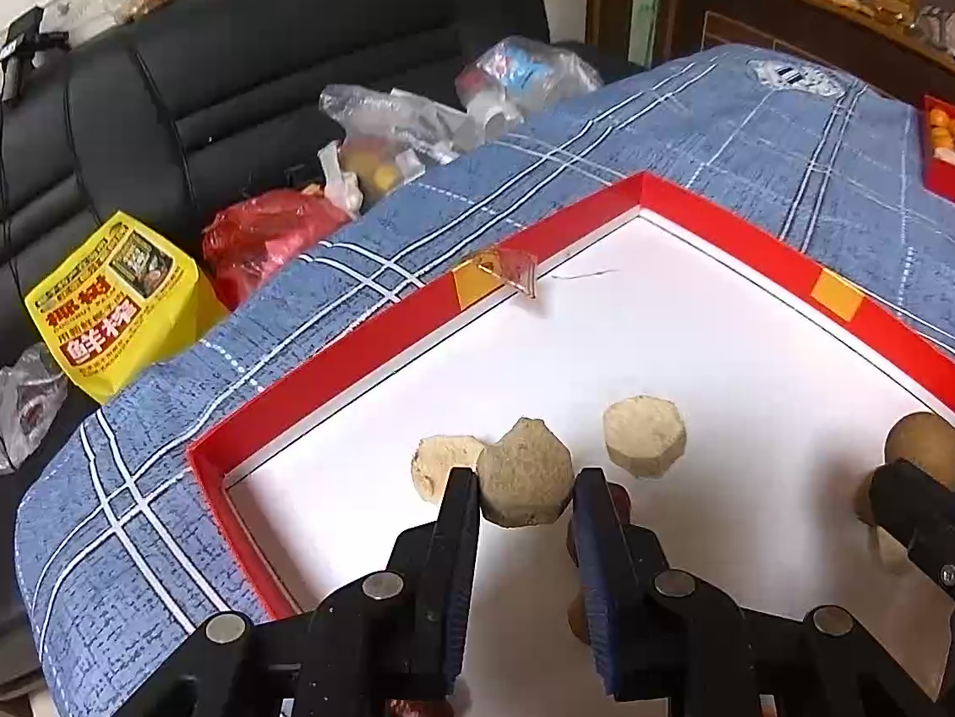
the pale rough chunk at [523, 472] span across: 22 mm.
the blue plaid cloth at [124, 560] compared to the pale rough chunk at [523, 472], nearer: The pale rough chunk.
